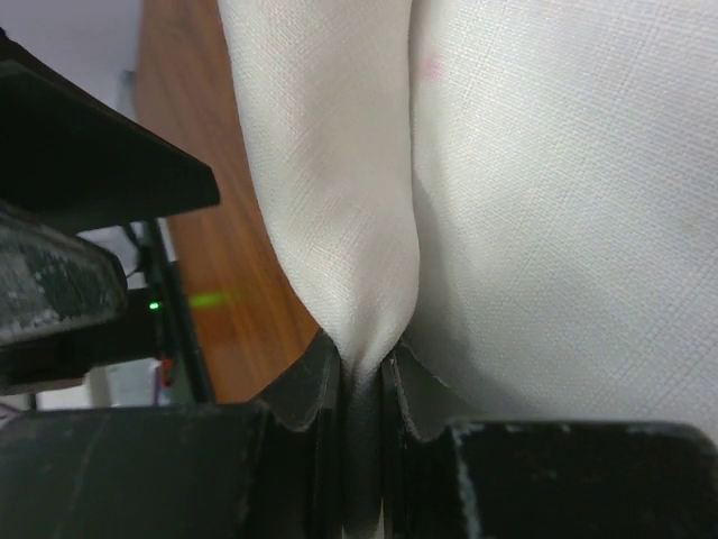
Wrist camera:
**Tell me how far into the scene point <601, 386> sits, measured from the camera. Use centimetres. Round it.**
Estimated at 9 cm.

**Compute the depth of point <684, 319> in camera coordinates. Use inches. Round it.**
3 in, roughly.

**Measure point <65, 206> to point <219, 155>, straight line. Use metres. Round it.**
0.14 m

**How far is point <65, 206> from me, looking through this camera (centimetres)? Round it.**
About 14 cm.

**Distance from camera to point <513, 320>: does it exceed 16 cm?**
no

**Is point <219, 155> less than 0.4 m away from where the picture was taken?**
yes

